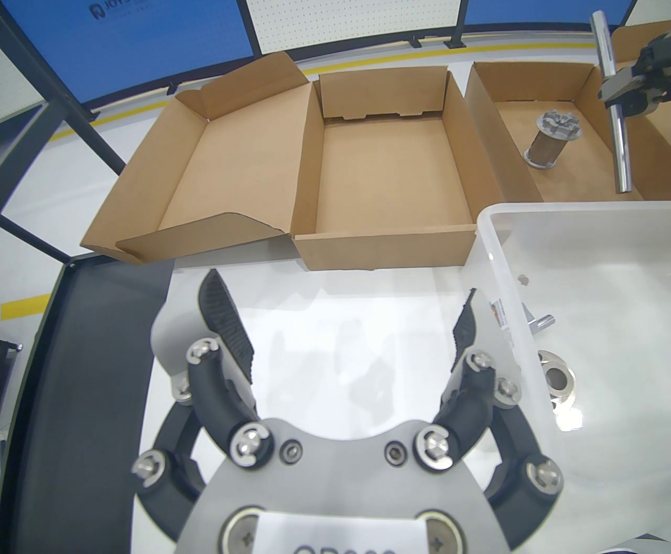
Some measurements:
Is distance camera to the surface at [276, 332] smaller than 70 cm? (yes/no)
yes

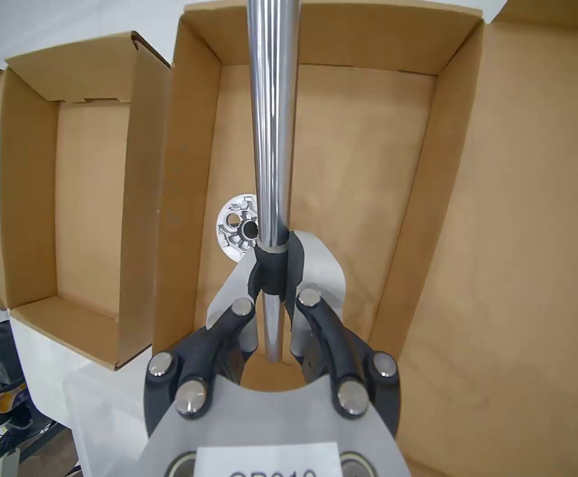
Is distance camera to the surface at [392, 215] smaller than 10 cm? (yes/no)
no

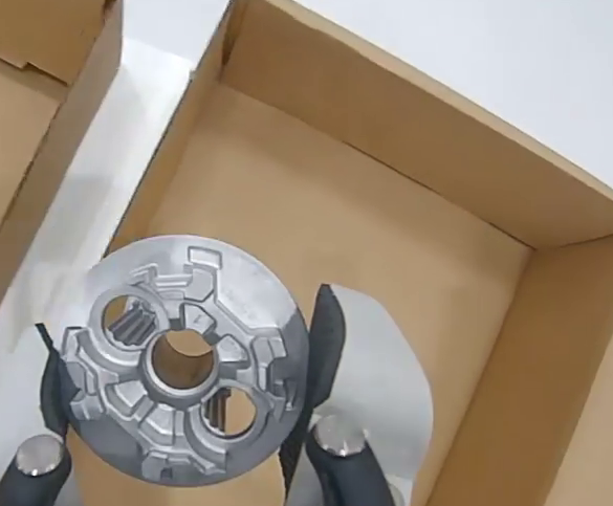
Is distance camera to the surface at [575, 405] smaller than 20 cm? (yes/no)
no

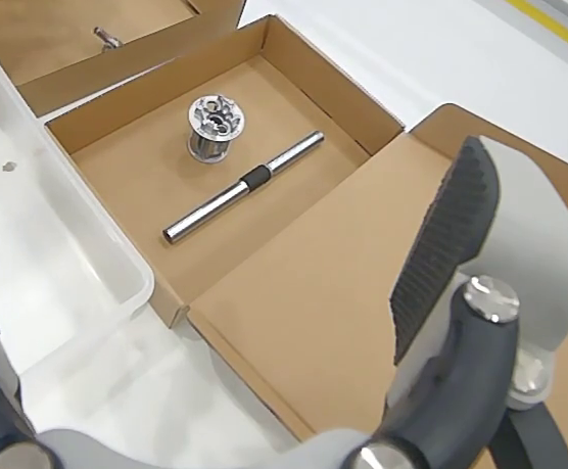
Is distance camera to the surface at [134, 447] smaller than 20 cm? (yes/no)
no

